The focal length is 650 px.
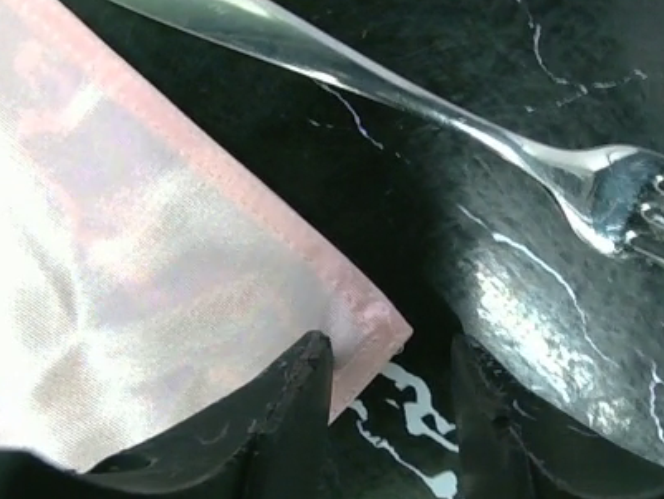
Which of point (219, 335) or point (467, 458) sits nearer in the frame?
point (467, 458)

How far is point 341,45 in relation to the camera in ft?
0.478

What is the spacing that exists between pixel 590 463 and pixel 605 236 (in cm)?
8.3

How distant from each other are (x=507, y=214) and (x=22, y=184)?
0.111m

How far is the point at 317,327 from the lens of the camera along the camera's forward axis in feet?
0.500

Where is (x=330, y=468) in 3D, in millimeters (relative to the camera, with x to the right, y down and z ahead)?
(0, 53, 156)

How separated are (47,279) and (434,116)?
0.097 metres

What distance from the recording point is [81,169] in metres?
0.153

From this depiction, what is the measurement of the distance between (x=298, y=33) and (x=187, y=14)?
25 millimetres

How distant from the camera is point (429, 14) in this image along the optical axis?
0.144 metres

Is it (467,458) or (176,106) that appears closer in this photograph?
(467,458)

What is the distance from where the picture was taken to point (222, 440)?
87mm

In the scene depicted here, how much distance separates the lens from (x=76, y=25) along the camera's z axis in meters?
0.150

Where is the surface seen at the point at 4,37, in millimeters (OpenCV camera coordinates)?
(-72, -47, 151)

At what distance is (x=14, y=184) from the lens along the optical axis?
6.07 inches

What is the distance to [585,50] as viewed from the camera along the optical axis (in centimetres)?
14.2
